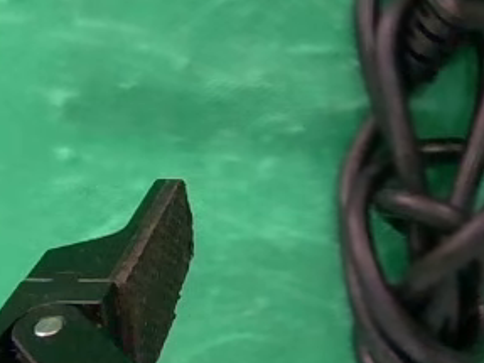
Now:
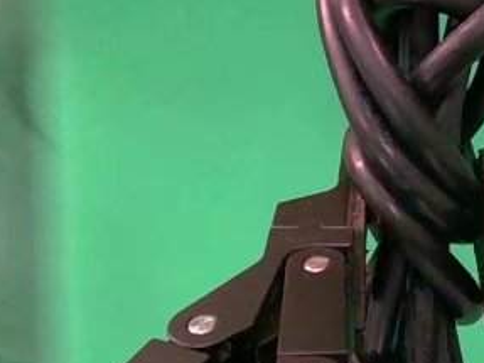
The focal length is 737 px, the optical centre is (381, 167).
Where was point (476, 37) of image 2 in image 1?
moved
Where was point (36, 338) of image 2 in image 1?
out of view
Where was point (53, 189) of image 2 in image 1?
out of view
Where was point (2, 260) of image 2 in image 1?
out of view
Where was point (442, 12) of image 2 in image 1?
moved
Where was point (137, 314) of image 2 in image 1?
out of view
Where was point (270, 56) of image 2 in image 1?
out of view
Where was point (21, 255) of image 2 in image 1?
out of view
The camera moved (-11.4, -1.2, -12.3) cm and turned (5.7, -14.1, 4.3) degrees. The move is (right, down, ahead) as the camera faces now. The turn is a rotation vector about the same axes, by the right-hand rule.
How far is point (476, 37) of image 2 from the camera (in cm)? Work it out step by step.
In image 1: it moved, so can't triangulate
Estimated depth ≈ 13.7 cm
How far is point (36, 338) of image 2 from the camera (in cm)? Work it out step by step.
In image 1: out of view, so can't triangulate
Estimated depth ≈ 41.5 cm
